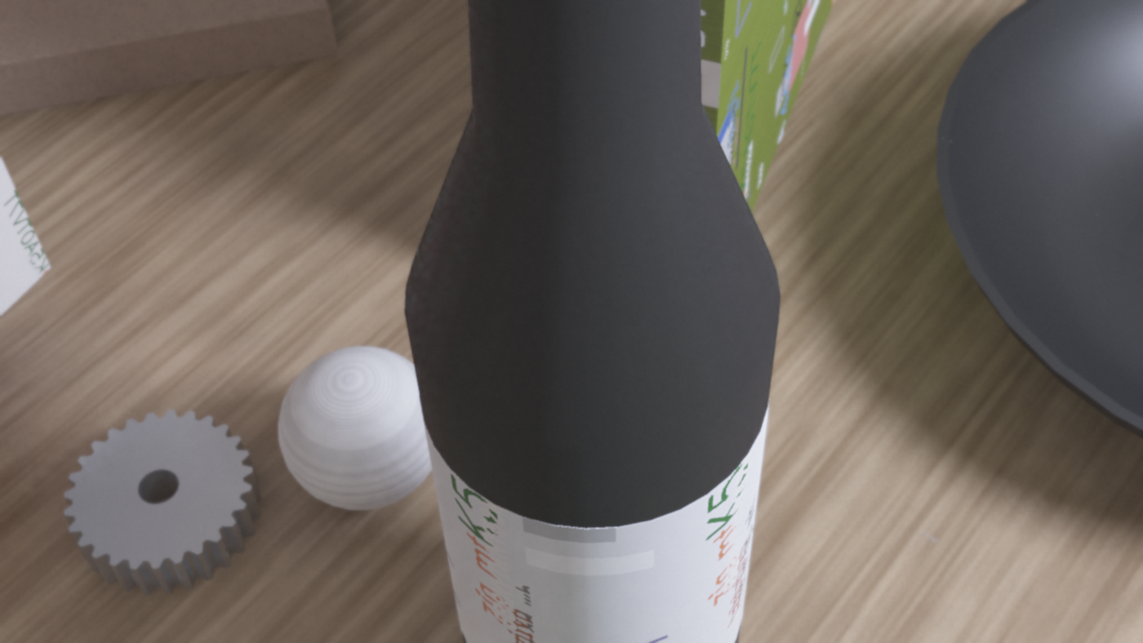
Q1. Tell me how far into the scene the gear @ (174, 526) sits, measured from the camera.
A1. The gear @ (174, 526) is at a depth of 36.5 cm.

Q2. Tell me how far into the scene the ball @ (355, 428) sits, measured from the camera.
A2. The ball @ (355, 428) is at a depth of 35.3 cm.

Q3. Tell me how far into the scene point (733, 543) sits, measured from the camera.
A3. Point (733, 543) is at a depth of 27.1 cm.

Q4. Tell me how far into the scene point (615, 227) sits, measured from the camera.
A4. Point (615, 227) is at a depth of 20.7 cm.

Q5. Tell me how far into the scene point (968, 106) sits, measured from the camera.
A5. Point (968, 106) is at a depth of 41.5 cm.

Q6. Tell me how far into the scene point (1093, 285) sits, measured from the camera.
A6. Point (1093, 285) is at a depth of 41.4 cm.

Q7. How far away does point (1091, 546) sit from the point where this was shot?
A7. Point (1091, 546) has a depth from the camera of 36.9 cm.

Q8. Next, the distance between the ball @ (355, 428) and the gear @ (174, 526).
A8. Measured point to point, the ball @ (355, 428) and the gear @ (174, 526) are 5.2 cm apart.

